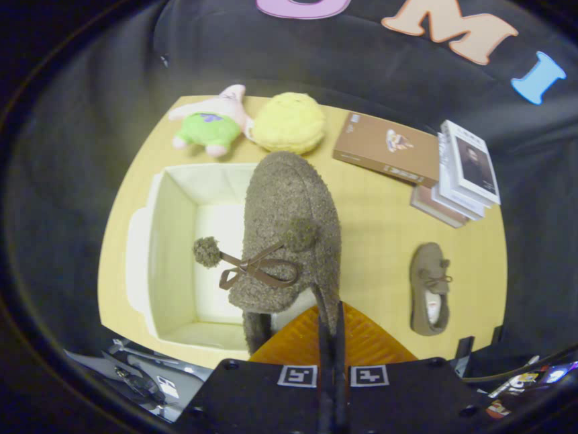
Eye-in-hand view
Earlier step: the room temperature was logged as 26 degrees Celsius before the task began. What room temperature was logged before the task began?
26 degrees Celsius

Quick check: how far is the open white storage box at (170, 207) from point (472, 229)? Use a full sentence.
From the open white storage box at (170, 207) to point (472, 229) it is 70.2 cm.

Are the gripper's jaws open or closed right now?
The jaws look closed on an item.

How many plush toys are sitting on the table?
There are two plush toys on the table.

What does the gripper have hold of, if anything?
It is holding a fuzzy brown slipper-like shoe with a lace bow and pom-poms.

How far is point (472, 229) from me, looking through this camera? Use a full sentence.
Looking through the camera, point (472, 229) is about 44.6 cm away.

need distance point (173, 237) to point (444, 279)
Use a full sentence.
Point (444, 279) lies at a distance from point (173, 237) of about 49.4 cm.

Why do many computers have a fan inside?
The fan moves air over hot parts to keep them from overheating.

